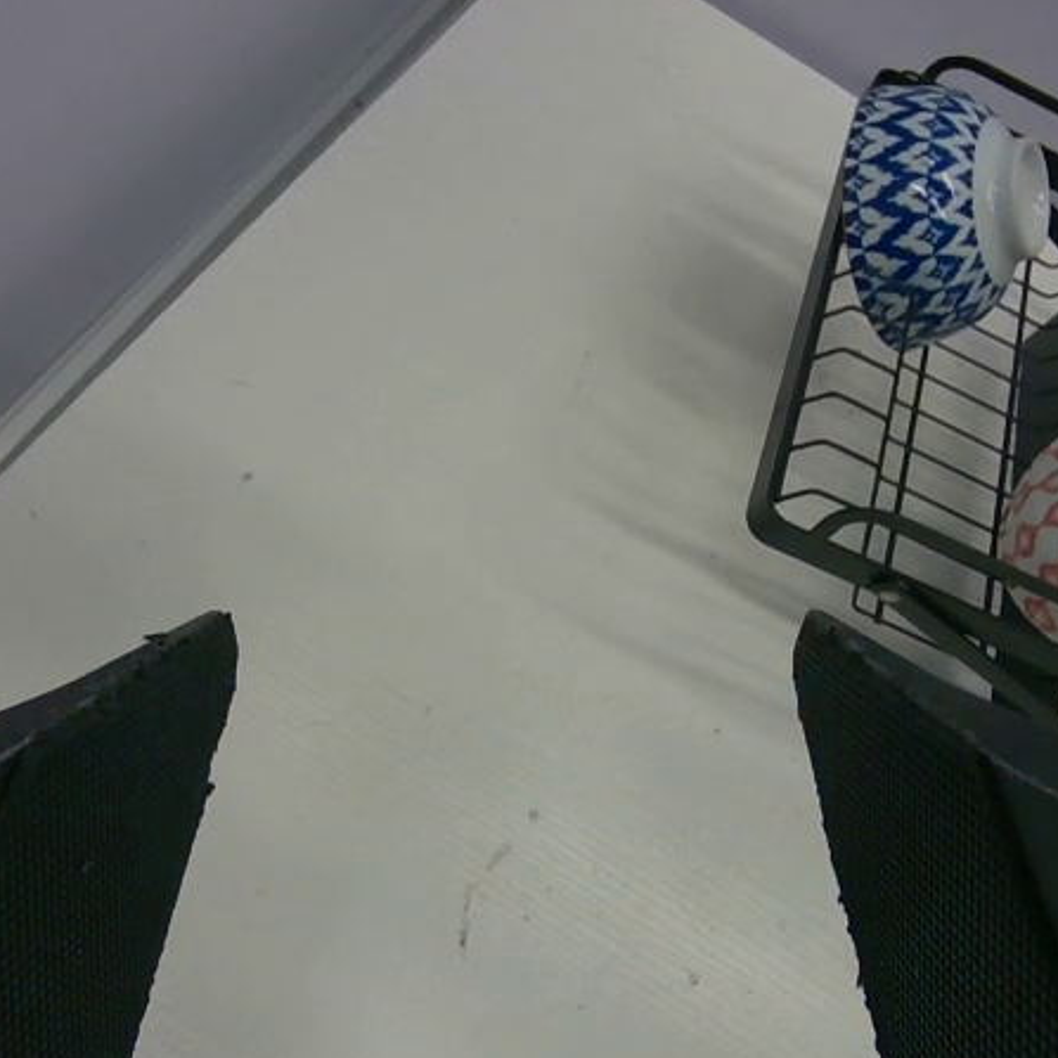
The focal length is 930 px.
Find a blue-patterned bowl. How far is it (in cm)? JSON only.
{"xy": [947, 190], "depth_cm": 35.6}
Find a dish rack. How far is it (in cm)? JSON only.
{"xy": [1052, 353], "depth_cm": 49.9}
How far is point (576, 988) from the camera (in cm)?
36.5
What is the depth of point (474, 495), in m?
0.439
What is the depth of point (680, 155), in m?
0.560
